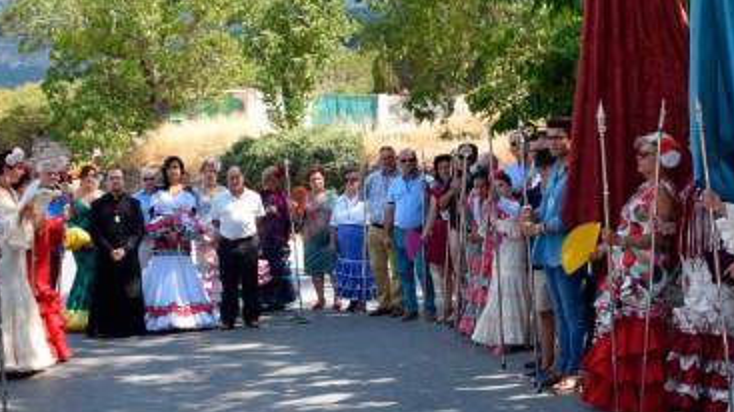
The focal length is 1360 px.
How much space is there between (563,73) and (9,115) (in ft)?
162

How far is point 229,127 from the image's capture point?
43.1 metres

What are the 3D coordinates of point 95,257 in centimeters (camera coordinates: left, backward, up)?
(294, -1486, -55)

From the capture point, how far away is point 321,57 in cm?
4154

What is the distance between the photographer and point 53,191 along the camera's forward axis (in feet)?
40.0

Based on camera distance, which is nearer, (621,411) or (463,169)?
(621,411)

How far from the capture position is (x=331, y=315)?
55.5 feet

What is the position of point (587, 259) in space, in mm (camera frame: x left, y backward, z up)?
(-1568, -9608, -378)

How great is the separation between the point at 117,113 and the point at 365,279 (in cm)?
2535

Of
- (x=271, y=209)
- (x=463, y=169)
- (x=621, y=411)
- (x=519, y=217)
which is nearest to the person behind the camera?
(x=621, y=411)

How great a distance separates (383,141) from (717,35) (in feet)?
95.4

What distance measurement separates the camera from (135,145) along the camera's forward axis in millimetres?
42079

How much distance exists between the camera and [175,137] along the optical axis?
4215 cm

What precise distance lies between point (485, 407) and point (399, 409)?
620 mm

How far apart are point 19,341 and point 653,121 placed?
19.0 ft

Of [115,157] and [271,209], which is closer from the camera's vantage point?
[271,209]

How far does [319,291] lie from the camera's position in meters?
17.8

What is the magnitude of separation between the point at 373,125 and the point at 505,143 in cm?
1298

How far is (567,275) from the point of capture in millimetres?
10381

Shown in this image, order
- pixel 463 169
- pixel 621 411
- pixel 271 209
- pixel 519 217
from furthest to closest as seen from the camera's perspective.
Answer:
pixel 271 209 → pixel 463 169 → pixel 519 217 → pixel 621 411

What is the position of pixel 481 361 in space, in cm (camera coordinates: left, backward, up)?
(-102, -1205, -138)

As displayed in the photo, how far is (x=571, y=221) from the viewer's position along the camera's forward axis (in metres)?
9.77
